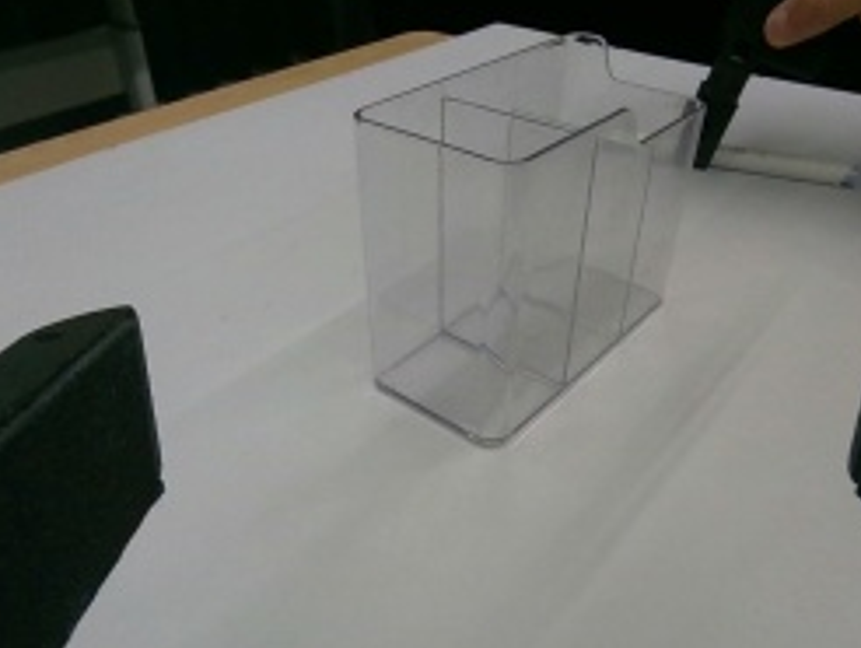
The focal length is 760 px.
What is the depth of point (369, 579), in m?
0.21
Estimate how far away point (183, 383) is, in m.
0.29
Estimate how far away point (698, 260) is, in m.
0.36
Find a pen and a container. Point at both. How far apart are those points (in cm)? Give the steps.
Pen: pixel (792, 166), depth ≈ 43.1 cm
Container: pixel (519, 250), depth ≈ 21.5 cm
Gap in the image plane ≈ 19.6 cm
Depth gap = 43.1 - 21.5 = 21.6 cm
Straight-line distance = √(gap in the image plane² + depth gap²) = √(19.6² + 21.6²) = 29.2 cm
